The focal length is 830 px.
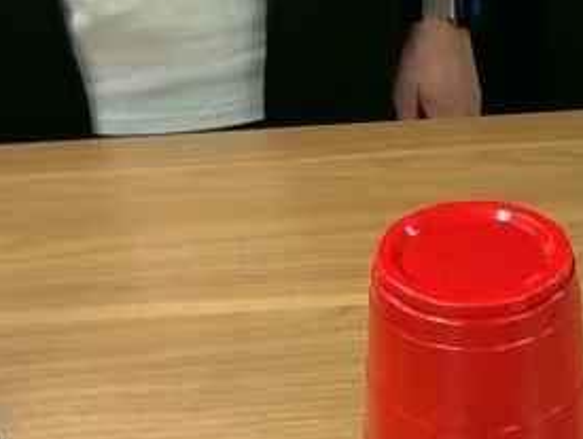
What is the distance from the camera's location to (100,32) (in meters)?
0.673

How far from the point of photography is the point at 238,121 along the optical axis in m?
0.706

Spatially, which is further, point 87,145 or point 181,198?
point 87,145

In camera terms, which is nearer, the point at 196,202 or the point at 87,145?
the point at 196,202

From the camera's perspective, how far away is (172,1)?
25.80 inches

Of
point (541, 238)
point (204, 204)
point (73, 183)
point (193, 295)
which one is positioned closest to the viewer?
point (541, 238)

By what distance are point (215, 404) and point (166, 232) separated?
16.6 cm

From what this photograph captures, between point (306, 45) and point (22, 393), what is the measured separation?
1.204 ft

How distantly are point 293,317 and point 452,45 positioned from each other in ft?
1.045

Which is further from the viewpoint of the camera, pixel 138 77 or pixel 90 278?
pixel 138 77

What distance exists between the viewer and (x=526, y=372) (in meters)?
0.229

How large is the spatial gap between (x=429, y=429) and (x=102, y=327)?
0.806ft

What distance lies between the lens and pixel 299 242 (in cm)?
49.1

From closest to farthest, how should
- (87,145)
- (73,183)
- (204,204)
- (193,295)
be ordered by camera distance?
1. (193,295)
2. (204,204)
3. (73,183)
4. (87,145)

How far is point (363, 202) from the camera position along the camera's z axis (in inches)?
20.60

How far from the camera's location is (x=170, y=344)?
42.4cm

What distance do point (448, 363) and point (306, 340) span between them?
0.188 meters

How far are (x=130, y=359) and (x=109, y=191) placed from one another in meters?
0.195

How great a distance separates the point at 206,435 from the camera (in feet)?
1.195

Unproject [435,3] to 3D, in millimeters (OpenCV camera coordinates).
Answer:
(116, -175, 647)

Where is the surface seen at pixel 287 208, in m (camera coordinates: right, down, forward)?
(-0.002, -0.007, 0.531)

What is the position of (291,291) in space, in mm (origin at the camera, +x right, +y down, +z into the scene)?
(1, 38, 450)

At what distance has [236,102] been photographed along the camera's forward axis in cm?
69.8
